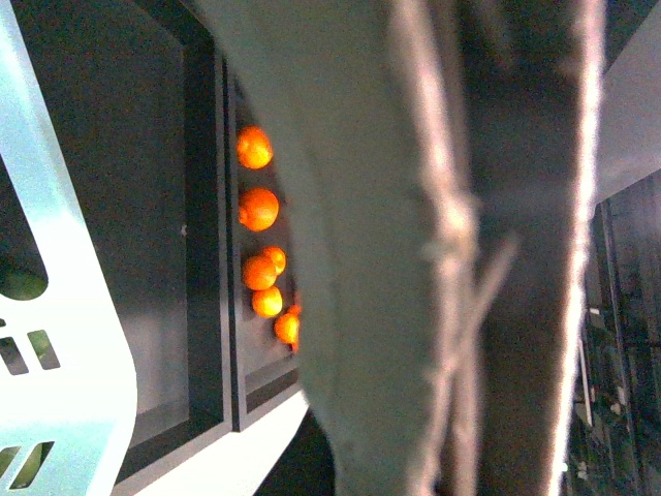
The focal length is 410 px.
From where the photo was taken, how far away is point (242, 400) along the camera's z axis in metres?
0.670

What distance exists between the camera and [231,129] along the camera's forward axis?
0.706 m

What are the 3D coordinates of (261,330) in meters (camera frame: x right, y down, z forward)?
(-0.134, 0.149, 0.808)

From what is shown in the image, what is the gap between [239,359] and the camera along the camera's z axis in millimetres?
668

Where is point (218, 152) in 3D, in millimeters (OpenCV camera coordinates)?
(-181, -164, 667)

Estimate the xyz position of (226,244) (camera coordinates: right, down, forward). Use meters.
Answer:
(-0.169, -0.015, 0.673)

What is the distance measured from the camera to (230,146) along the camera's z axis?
70.1 centimetres

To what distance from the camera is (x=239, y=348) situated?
668 mm

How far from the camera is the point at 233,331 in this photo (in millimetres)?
664

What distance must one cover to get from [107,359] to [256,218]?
57.1 centimetres

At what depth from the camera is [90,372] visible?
0.207 meters

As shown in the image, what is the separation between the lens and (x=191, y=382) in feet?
2.116

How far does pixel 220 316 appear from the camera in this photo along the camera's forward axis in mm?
647
